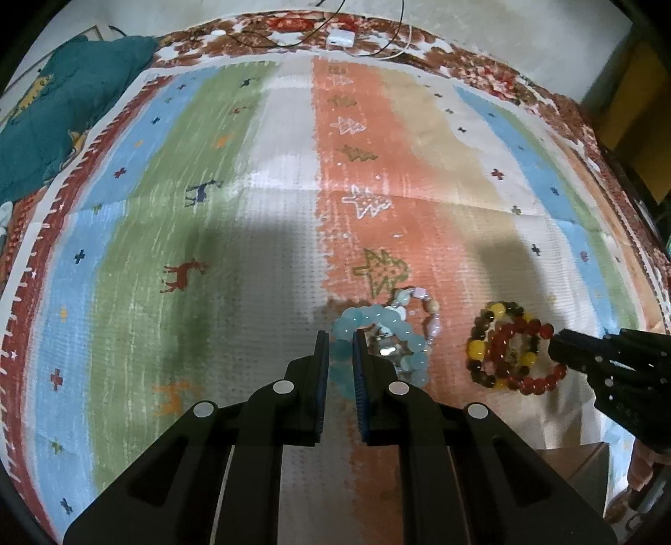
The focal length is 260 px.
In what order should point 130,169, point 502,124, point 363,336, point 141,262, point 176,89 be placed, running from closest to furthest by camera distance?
point 363,336, point 141,262, point 130,169, point 176,89, point 502,124

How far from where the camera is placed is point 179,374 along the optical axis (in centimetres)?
12.6

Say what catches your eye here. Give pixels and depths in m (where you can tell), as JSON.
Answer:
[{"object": "pink-and-white strand", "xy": [423, 307]}, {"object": "red bracelet", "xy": [513, 349]}, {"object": "blue bracelet", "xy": [378, 336]}, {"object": "cloth", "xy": [209, 235], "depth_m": 0.173}]

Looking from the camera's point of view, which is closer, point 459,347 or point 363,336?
point 363,336

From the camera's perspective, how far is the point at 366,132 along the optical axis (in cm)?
26.6

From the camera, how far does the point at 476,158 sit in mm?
286

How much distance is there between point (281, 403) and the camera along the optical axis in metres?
0.070

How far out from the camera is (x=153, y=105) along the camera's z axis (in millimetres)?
263

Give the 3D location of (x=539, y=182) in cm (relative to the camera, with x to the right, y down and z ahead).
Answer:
(31.5, -14.9, 29.7)

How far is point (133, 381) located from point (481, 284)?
26.8 cm

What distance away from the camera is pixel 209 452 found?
0.051 meters

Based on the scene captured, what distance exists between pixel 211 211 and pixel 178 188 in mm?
51

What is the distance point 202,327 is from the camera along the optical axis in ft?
0.468

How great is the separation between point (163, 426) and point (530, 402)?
26.4cm

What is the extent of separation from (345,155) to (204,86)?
0.990 feet

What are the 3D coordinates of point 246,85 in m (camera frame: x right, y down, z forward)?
(-0.144, -0.294, 0.296)

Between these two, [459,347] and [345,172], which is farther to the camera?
[345,172]

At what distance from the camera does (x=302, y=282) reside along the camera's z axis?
0.552ft
